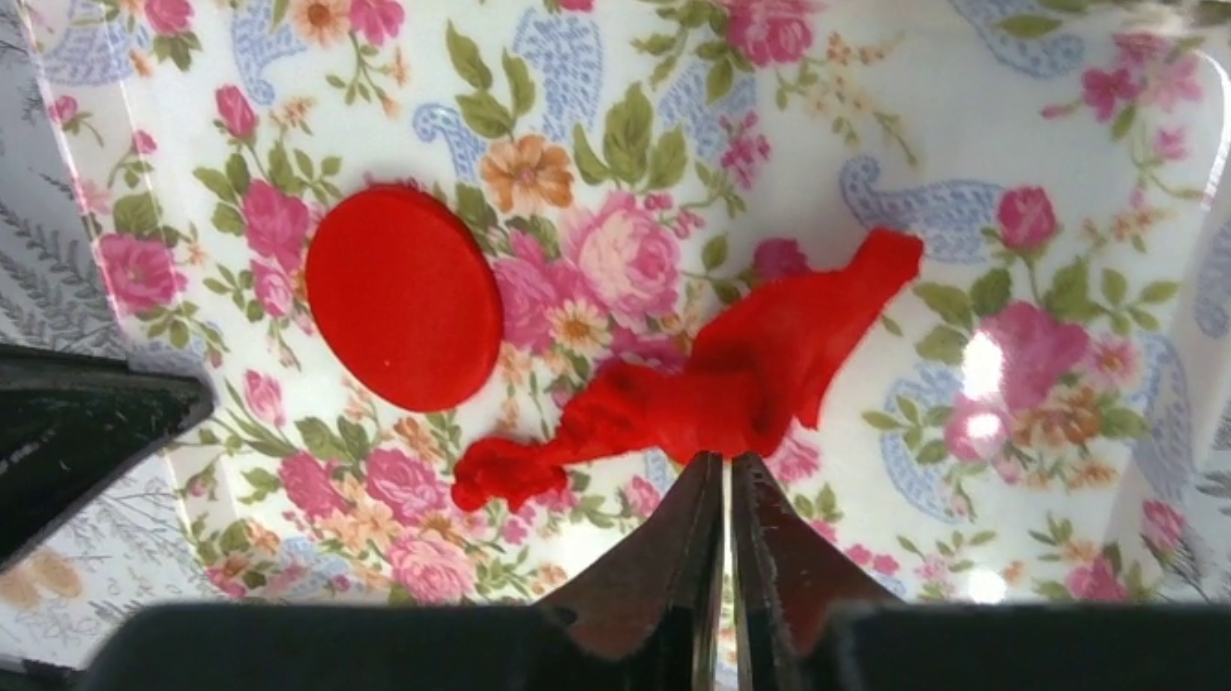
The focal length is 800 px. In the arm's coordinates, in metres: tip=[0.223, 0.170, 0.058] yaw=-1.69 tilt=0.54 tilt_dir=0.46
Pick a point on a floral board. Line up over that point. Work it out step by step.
Floral board: at (671, 113)
Where the gripper would land: (768, 402)
Offset right in the image ≈ -0.030 m
Offset up in the image ≈ 0.057 m
Image right, in the arm's axes = (cos(yaw), sin(yaw)) = (cos(-1.69), sin(-1.69)) = (-0.119, -0.993)
Image up, in the arm's axes = (-sin(yaw), cos(yaw)) = (0.993, -0.119)
Move = offset right × image right + offset up × image up = -0.030 × (-0.119, -0.993) + 0.057 × (0.993, -0.119) = (0.060, 0.023) m
New position = tip + move = (0.223, 0.170) + (0.060, 0.023) = (0.283, 0.193) m
Length of the move = √(0.060² + 0.023²) = 0.064 m
Lined up before the move (within 0.02 m)? 0.064 ≥ 0.02, so no
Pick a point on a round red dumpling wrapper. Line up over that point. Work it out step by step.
Round red dumpling wrapper: at (398, 279)
Where the gripper would land: (768, 402)
Offset right in the image ≈ -0.108 m
Offset up in the image ≈ 0.012 m
Image right, in the arm's axes = (cos(yaw), sin(yaw)) = (cos(-1.69), sin(-1.69)) = (-0.119, -0.993)
Image up, in the arm's axes = (-sin(yaw), cos(yaw)) = (0.993, -0.119)
Move = offset right × image right + offset up × image up = -0.108 × (-0.119, -0.993) + 0.012 × (0.993, -0.119) = (0.025, 0.106) m
New position = tip + move = (0.223, 0.170) + (0.025, 0.106) = (0.248, 0.276) m
Length of the move = √(0.025² + 0.106²) = 0.109 m
Lined up before the move (within 0.02 m)? 0.109 ≥ 0.02, so no
